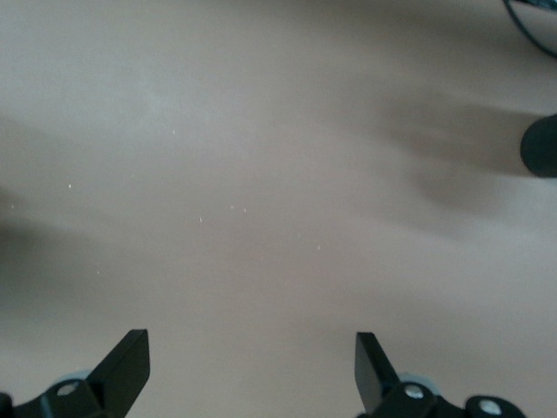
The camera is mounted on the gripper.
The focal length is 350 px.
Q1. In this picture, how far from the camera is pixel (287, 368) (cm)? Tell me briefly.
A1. Estimated at 57.9 cm.

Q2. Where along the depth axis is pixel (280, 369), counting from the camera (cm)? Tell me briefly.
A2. It's roughly 58.0 cm from the lens.

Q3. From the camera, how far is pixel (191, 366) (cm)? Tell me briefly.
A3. 58.4 cm, roughly.

